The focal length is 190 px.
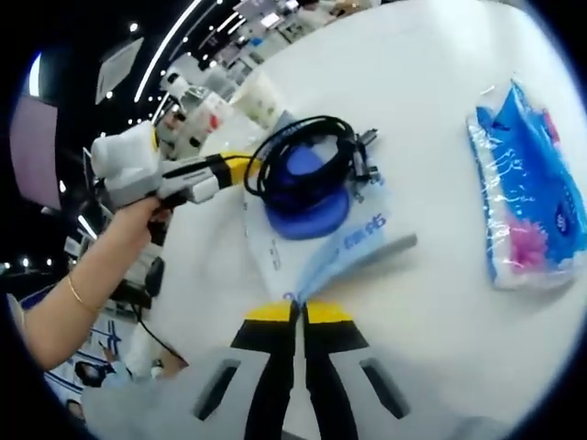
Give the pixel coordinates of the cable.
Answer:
(312,147)

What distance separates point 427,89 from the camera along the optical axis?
135 mm

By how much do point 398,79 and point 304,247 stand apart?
0.717ft

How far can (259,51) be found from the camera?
124.16 inches

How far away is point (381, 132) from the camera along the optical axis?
0.500 ft

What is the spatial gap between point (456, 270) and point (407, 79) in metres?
0.208

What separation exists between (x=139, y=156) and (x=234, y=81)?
9.112 feet

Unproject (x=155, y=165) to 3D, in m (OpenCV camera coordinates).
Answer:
(-0.134, -0.048, 0.143)

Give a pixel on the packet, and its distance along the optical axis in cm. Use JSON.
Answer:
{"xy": [367, 225], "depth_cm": 12.1}

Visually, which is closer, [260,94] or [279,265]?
[279,265]

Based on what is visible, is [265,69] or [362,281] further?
[265,69]

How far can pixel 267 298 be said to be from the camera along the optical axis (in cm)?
15.3

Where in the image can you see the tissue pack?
(532,211)

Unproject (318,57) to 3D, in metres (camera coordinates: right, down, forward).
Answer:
(0.050, -0.380, 0.348)

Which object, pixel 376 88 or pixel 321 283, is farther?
pixel 376 88

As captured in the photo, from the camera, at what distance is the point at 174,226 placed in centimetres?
40.8

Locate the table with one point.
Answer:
(440, 73)

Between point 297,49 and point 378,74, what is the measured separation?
0.572m

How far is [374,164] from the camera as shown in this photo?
144mm

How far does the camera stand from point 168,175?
18.9 centimetres

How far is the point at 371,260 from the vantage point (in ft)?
0.370
